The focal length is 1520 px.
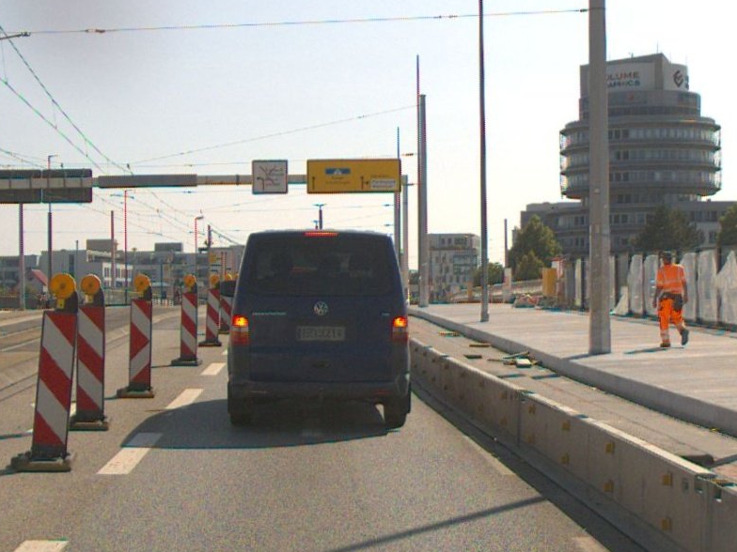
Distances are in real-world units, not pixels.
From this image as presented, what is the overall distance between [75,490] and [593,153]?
1776 centimetres

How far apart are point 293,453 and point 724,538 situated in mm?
6288

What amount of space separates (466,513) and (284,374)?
16.9ft

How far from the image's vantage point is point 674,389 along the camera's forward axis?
18.9 m

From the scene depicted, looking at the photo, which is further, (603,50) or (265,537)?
(603,50)

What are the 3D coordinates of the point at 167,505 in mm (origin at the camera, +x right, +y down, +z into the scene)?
(-1347, 1475, 10180)

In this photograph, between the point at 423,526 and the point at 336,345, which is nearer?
the point at 423,526

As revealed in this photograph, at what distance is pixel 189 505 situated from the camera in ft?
33.4

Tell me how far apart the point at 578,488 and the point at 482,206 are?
3457 cm

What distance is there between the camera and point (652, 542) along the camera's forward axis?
875 cm

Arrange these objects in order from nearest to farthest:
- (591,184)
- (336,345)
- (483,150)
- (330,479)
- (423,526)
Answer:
(423,526) < (330,479) < (336,345) < (591,184) < (483,150)

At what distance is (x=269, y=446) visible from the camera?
1380 cm

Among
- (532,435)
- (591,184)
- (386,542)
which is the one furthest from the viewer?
(591,184)

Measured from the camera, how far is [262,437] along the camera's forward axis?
1466 centimetres

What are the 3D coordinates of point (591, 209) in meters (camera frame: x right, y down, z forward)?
(3.99, -1.12, 27.11)

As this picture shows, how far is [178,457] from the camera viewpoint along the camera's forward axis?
1287 centimetres

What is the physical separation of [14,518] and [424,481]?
10.5 feet

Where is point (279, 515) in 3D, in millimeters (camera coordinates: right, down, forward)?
(-574, 1480, 9815)

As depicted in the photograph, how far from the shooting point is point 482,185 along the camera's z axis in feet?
148

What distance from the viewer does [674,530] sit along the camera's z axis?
27.4ft

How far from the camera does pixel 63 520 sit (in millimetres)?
9407

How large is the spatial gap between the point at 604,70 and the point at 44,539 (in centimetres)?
1992
